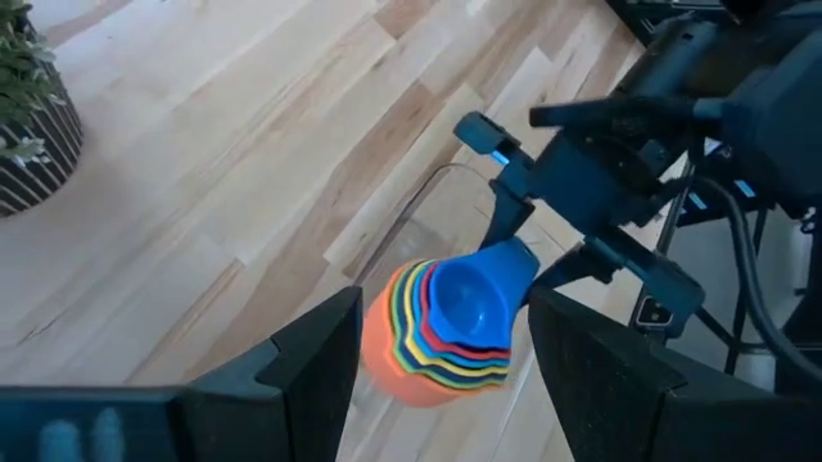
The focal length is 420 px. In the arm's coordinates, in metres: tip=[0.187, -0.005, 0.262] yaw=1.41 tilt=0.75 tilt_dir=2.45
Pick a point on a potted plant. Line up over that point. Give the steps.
Potted plant: at (27, 109)
Where the gripper would land: (286, 338)
Gap right in the picture ≈ -0.147 m
Gap up in the picture ≈ 0.096 m
Picture right, in the arm's axes = (cos(yaw), sin(yaw)) = (cos(1.41), sin(1.41)) = (0.160, 0.987)
Picture up, in the arm's axes = (-sin(yaw), cos(yaw)) = (-0.987, 0.160)
Move = gap right * picture right + gap up * picture up = -0.147 * (0.160, 0.987) + 0.096 * (-0.987, 0.160) = (-0.118, -0.130) m
Goal = tip + move = (0.187, -0.005) + (-0.118, -0.130) = (0.069, -0.135) m
Distance to move = sqrt((-0.118)^2 + (-0.130)^2) = 0.176 m
Already lined up (within 0.02 m)? 0.176 >= 0.02, so no
